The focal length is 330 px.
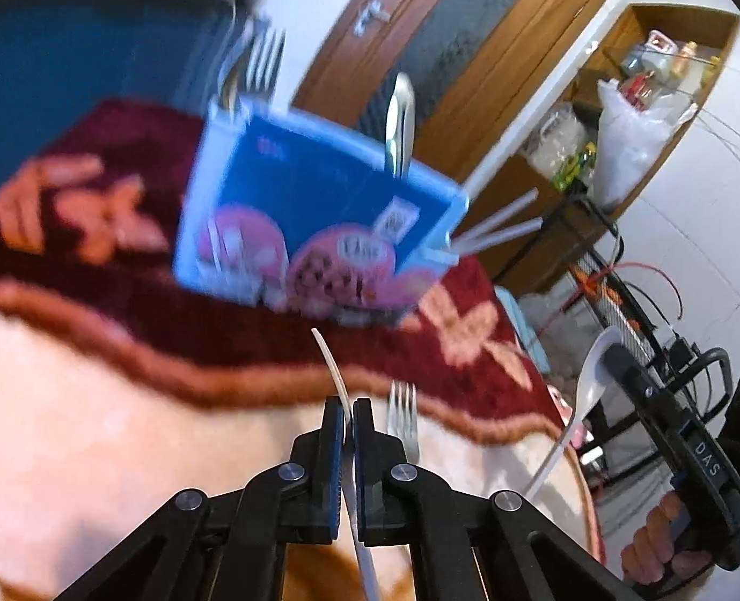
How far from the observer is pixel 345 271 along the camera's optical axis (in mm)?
200

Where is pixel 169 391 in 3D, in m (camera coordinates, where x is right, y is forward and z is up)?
(-0.098, 0.137, -0.044)

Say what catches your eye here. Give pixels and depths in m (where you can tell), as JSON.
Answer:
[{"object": "blue utensil box", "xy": [316, 222], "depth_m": 0.172}, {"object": "spoon", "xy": [592, 377], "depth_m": 0.166}, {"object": "blanket", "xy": [64, 436]}, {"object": "metal fork", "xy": [332, 361]}]

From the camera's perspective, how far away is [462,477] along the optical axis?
0.197 meters

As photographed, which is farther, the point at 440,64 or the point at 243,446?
the point at 440,64

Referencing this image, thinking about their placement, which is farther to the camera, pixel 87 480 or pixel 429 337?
pixel 429 337

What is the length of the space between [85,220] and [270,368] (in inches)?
7.25

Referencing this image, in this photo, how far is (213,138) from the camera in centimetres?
13.4

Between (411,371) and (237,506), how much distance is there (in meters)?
0.191

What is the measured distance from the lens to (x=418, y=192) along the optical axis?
17.5cm

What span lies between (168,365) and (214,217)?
8.2 cm

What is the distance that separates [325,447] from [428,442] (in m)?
0.138

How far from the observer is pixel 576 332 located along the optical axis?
0.587 metres

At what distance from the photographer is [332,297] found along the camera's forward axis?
217 mm

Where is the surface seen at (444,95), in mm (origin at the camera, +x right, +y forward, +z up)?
(330, 1203, 885)

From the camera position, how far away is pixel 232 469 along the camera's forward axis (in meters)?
0.130

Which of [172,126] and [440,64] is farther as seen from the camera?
[440,64]

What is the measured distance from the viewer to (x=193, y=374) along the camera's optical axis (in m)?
0.151
